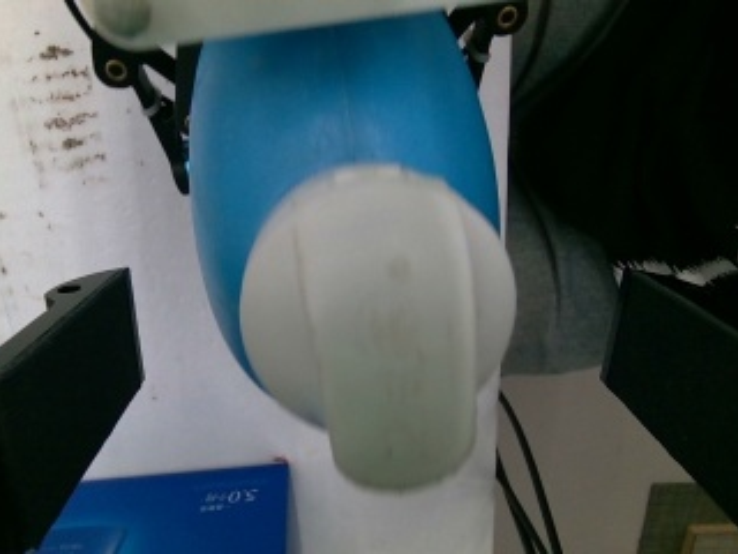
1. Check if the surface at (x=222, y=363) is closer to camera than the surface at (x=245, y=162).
no
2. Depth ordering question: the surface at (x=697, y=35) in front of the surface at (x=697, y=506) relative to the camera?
yes
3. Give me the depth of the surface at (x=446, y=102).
9.8 cm
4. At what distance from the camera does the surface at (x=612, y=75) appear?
34.9 cm
